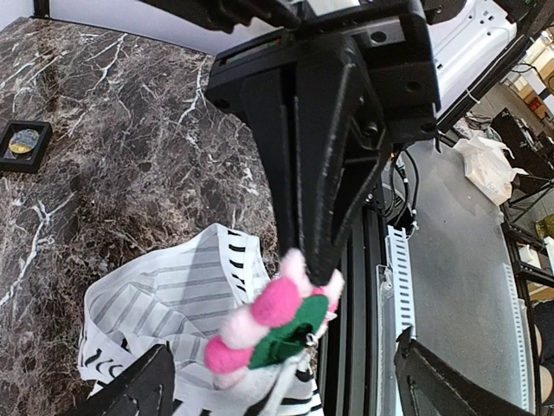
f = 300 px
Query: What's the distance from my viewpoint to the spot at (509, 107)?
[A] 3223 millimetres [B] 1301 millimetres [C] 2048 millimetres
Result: A
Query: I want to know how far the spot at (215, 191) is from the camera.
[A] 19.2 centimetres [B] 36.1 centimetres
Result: B
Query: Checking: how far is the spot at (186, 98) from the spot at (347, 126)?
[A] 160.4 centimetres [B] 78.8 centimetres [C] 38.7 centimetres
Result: C
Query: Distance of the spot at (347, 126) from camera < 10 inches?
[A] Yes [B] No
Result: A
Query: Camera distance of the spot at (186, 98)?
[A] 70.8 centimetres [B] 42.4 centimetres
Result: B
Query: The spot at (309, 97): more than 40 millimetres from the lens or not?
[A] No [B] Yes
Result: B
